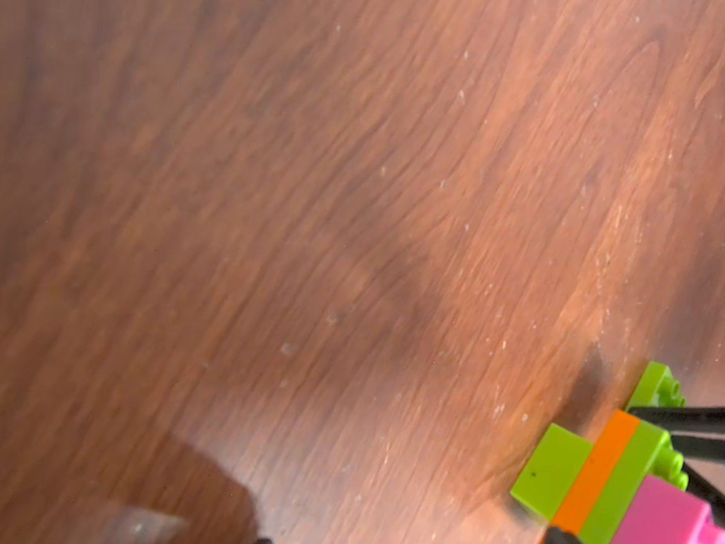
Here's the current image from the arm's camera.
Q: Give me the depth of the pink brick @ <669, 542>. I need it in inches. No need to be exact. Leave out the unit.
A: 5
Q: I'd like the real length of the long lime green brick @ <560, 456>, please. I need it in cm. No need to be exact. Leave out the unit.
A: 3
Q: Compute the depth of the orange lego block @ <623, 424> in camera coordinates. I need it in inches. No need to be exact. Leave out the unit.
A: 6
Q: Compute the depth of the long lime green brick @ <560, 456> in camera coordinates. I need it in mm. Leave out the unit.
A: 163
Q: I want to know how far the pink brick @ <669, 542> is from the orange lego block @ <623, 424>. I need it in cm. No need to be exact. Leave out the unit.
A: 4
